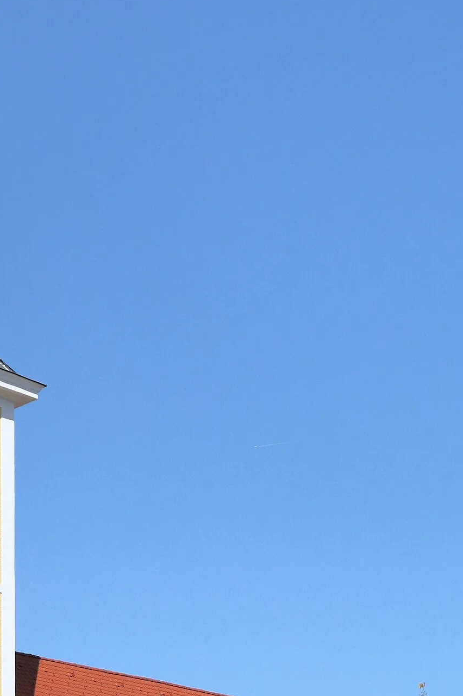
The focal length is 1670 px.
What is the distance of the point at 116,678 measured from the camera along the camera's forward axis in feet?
136

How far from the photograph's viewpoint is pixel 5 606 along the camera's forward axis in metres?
37.1

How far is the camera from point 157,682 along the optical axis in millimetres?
42566

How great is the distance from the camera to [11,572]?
37.5 meters
